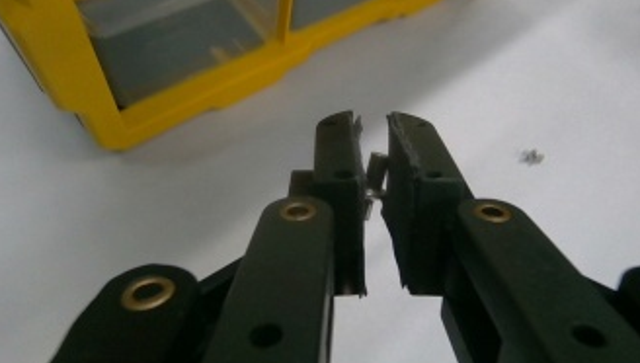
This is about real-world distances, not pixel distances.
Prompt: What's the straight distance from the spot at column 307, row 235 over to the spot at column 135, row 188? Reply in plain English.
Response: As the crow flies, the spot at column 307, row 235 to the spot at column 135, row 188 is 21.3 cm.

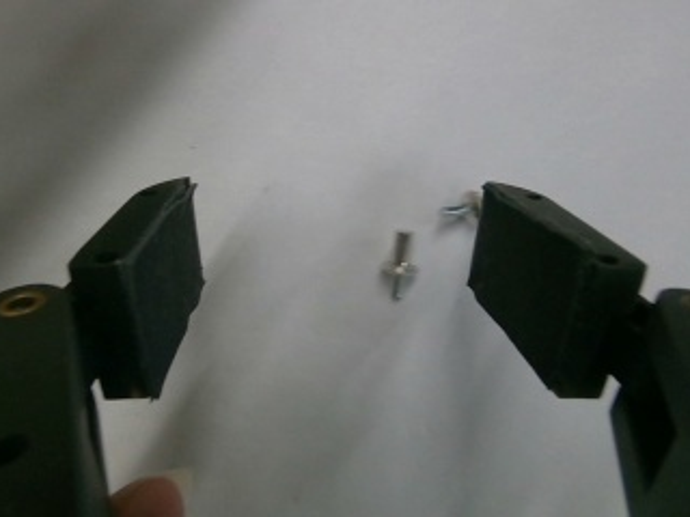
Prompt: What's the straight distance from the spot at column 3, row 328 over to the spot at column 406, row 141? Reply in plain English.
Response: As the crow flies, the spot at column 3, row 328 to the spot at column 406, row 141 is 10.5 cm.

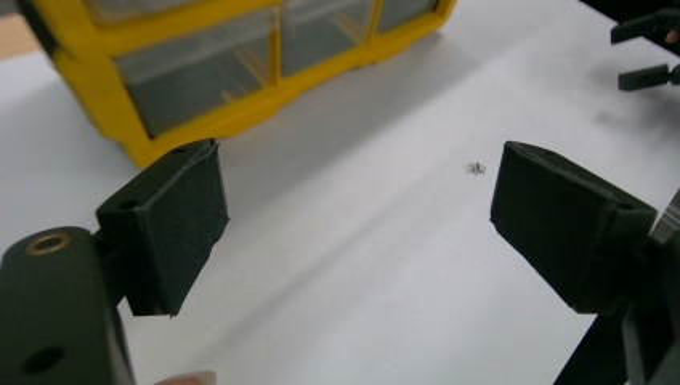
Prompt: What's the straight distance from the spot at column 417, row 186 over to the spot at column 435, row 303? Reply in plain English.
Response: As the crow flies, the spot at column 417, row 186 to the spot at column 435, row 303 is 10.5 cm.

